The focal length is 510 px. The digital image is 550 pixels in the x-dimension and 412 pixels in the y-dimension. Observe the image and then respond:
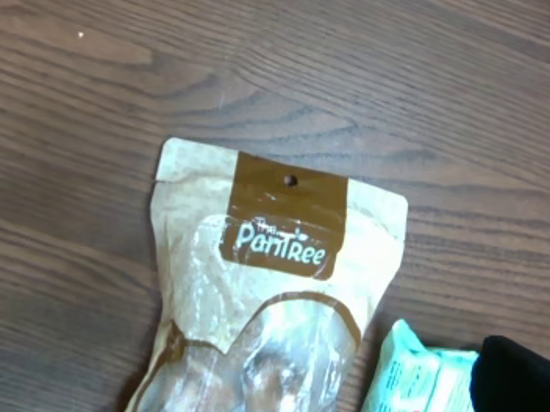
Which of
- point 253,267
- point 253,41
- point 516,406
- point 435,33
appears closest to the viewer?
point 516,406

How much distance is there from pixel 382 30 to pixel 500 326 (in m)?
0.204

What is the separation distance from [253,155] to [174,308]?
102 mm

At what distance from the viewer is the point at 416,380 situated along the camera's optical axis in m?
0.300

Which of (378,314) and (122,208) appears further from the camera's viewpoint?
(378,314)

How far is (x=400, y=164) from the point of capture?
32.6cm

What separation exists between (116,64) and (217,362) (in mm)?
180

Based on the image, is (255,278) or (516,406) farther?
(255,278)

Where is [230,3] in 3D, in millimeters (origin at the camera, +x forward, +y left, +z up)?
(304, 27, 124)

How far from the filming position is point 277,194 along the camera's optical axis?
291mm

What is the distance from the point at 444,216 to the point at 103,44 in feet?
0.773

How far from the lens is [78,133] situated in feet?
0.943

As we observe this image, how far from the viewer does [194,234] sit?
27.3cm

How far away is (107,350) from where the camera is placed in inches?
11.55

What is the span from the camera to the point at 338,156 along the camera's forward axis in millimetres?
318

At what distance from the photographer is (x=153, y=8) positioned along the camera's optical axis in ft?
0.968

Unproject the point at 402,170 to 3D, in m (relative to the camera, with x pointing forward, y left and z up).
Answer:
(0.326, -0.079, 0.022)

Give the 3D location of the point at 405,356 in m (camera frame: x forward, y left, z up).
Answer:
(0.298, -0.072, -0.085)

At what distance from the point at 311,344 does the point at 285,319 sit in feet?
0.067

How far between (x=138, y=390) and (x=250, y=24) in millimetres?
223

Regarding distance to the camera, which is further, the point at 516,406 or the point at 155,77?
the point at 155,77

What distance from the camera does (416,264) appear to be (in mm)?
329

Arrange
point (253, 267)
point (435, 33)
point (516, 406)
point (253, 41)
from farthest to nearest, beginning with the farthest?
point (435, 33)
point (253, 41)
point (253, 267)
point (516, 406)
